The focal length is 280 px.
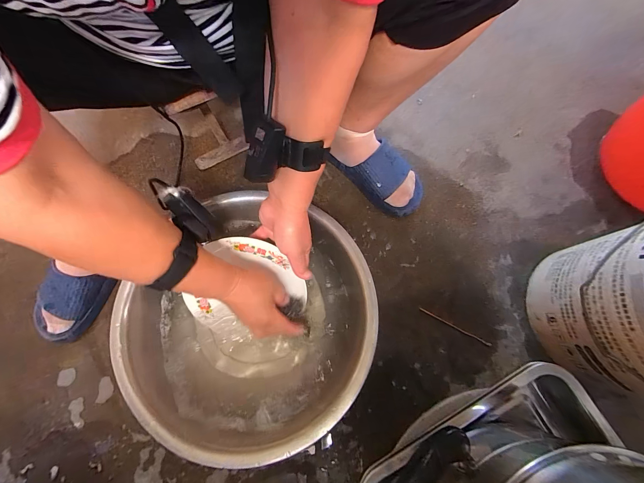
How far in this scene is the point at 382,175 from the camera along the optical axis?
520 millimetres

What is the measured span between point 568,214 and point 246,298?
24.22 inches

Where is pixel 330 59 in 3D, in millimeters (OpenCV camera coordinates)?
(8, -178, 274)

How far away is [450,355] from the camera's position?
47.7cm

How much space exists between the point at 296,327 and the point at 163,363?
0.732ft

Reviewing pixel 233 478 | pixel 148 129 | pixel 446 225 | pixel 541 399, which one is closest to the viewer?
pixel 541 399

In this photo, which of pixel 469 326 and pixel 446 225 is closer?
pixel 469 326

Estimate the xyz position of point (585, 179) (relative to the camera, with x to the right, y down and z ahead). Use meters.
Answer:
(0.531, -0.125, 0.562)

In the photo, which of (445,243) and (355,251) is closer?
(355,251)

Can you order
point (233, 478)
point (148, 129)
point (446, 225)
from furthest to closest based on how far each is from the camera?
point (148, 129) → point (446, 225) → point (233, 478)

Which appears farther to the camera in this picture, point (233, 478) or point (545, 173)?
point (545, 173)

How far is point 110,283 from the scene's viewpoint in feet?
1.662

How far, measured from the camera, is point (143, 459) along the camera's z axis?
44.7 centimetres

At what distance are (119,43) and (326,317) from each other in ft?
1.423

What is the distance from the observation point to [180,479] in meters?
0.438

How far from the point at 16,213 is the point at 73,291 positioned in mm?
335

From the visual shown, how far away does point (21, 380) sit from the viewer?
486mm

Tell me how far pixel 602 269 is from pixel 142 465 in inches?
28.82

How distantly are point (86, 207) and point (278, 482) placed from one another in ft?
1.550

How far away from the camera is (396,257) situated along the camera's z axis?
531 millimetres

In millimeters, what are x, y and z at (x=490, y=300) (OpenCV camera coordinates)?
(305, 107, 505)

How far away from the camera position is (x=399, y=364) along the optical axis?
47.6cm

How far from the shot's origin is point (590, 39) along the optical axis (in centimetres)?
76.8
